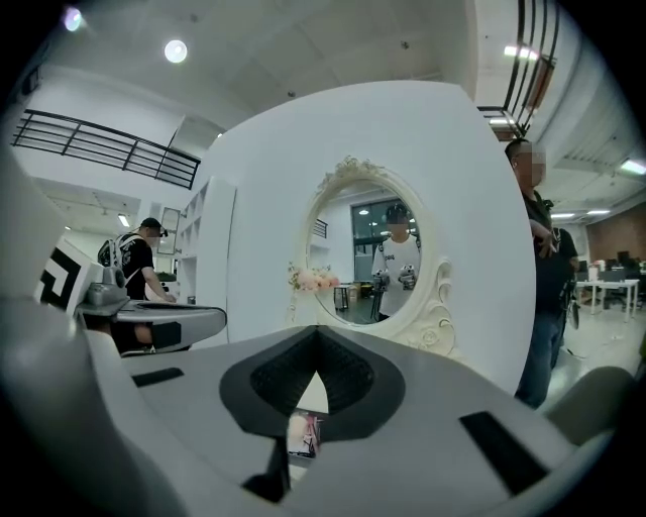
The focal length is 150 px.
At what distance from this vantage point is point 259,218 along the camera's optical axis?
894 mm

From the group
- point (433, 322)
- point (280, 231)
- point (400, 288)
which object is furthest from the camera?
point (280, 231)

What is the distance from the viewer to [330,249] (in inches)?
26.08

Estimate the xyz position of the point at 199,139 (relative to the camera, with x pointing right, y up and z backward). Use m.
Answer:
(-3.768, 3.531, -3.264)

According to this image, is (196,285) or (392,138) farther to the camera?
(196,285)

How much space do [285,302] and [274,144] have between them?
106.8 centimetres

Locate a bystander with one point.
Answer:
(541, 272)

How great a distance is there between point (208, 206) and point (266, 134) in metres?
0.759

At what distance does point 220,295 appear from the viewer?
103.7cm

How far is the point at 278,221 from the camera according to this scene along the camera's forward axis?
2.597 ft

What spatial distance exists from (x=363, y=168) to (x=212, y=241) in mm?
1127

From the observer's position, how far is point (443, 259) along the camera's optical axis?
1.245ft

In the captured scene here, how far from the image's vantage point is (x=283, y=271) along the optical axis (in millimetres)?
734

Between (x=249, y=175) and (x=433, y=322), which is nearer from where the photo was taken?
(x=433, y=322)

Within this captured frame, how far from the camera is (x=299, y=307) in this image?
1.776 feet

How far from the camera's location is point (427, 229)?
1.360 feet

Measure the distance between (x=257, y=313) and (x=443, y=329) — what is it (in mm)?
881

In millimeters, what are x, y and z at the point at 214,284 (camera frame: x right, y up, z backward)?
(-809, -228, -1005)
